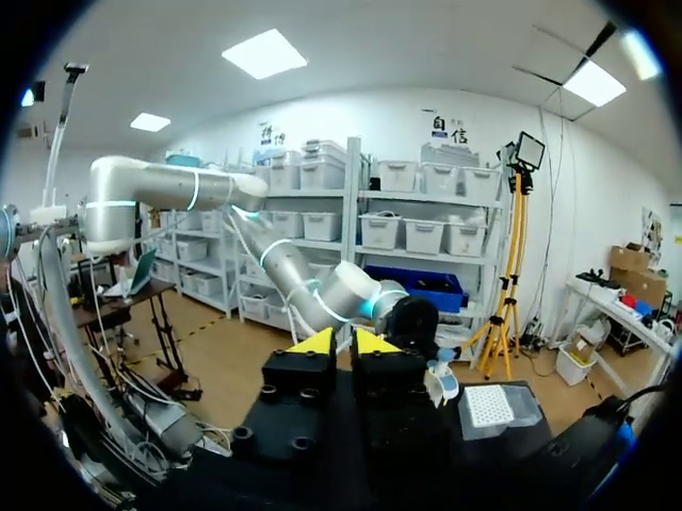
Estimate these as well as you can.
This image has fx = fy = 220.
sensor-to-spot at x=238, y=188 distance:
0.52 m
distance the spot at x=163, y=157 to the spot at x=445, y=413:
5.42 m
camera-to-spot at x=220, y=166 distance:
2.32 m
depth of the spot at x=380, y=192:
1.58 m
